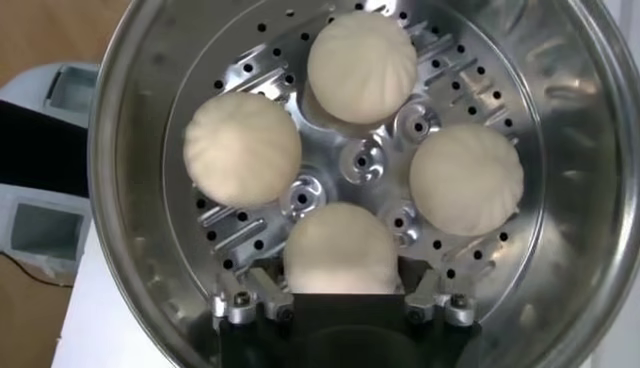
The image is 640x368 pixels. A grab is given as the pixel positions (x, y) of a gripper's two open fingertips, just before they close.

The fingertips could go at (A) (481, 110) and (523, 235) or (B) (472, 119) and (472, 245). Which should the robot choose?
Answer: B

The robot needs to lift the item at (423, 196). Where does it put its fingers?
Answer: [[444, 117], [476, 247]]

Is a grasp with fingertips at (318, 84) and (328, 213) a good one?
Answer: No

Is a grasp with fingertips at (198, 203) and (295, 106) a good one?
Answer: Yes

